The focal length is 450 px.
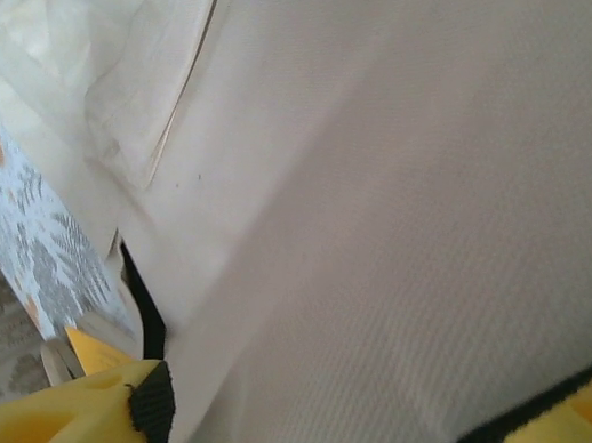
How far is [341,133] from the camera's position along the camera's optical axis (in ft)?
0.493

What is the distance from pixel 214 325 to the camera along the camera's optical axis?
225 millimetres

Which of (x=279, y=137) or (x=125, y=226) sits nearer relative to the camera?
(x=279, y=137)

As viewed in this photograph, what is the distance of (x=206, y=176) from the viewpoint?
20.6 cm

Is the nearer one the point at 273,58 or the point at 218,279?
the point at 273,58

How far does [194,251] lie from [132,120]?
72mm

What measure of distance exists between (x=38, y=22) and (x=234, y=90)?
0.167 meters

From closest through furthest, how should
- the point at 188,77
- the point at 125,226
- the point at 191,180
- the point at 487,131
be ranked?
the point at 487,131
the point at 188,77
the point at 191,180
the point at 125,226

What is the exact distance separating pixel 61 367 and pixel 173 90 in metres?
0.452

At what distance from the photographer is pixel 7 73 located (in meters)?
0.308

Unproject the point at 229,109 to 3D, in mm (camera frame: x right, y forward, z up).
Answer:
(-27, 178, 45)

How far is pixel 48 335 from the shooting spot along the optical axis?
619 millimetres

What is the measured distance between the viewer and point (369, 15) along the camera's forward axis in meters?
0.128

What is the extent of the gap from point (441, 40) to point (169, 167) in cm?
14.6

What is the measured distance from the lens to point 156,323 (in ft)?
0.833

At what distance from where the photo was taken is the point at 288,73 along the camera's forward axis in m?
0.152

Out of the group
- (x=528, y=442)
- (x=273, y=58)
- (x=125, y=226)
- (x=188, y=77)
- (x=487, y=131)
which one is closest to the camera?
(x=528, y=442)

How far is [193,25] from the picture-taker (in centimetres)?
16.9

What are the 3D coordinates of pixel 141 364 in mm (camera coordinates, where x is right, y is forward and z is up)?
(-30, 88, -28)

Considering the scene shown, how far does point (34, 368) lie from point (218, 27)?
71.0 cm

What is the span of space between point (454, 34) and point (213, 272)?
0.156m

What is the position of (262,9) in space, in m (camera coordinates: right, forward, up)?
(-0.011, 0.147, 0.071)

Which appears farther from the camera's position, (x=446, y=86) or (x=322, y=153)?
(x=322, y=153)
